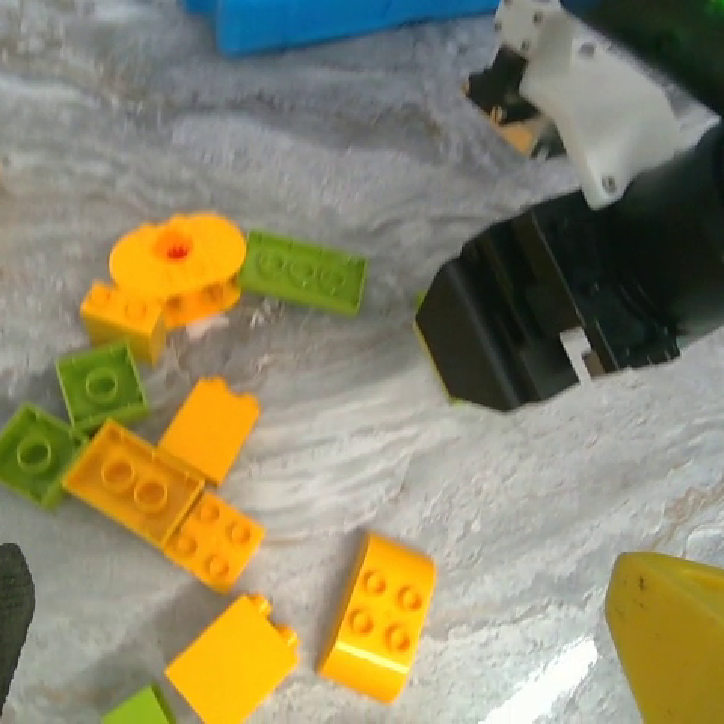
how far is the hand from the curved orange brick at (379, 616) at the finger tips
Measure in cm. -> approx. 16.4 cm
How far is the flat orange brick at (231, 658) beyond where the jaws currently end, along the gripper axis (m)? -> approx. 0.077 m
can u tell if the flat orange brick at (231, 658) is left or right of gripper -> left
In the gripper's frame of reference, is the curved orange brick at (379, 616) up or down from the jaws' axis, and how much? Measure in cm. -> down 12.4 cm
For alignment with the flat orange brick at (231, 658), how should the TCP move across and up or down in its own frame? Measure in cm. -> left 2.9 cm, down 11.7 cm
